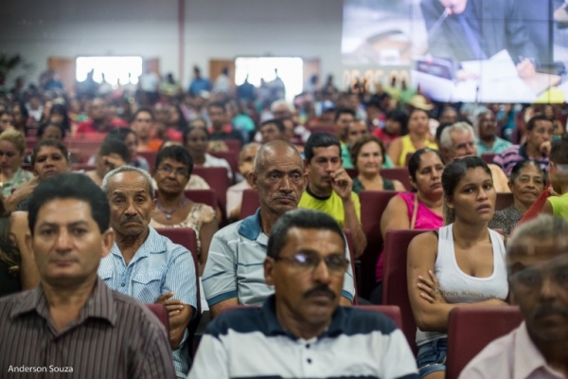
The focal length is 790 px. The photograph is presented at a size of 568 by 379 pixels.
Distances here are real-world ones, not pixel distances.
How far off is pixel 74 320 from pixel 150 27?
15.3m

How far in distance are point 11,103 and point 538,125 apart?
750 cm

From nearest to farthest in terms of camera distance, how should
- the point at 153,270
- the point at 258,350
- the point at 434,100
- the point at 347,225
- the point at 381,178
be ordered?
1. the point at 258,350
2. the point at 153,270
3. the point at 347,225
4. the point at 381,178
5. the point at 434,100

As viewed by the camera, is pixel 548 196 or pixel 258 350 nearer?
pixel 258 350

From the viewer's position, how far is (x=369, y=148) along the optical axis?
4.71 meters

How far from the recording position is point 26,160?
5.45m

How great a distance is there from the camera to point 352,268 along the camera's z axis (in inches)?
110

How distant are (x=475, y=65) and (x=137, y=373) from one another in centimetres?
525

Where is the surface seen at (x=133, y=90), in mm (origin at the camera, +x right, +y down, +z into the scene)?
(-3033, -2000, 15938)

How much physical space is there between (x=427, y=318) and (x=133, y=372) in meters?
1.07

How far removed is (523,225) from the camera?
5.89 feet

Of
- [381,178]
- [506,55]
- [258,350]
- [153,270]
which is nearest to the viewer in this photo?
[258,350]

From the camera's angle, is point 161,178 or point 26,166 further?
point 26,166

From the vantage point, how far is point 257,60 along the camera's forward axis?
17156mm

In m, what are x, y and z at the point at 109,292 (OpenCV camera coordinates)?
(-0.41, 0.24, 1.85)

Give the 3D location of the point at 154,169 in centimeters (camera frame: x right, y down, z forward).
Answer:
(-70, -11, 429)

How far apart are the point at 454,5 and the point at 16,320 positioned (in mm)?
5280

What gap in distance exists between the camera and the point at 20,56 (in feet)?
54.1

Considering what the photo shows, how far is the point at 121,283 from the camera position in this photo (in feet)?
8.57

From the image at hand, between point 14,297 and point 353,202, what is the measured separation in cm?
221

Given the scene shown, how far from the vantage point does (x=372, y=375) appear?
177cm

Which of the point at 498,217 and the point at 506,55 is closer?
the point at 498,217

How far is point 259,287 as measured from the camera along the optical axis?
2562mm
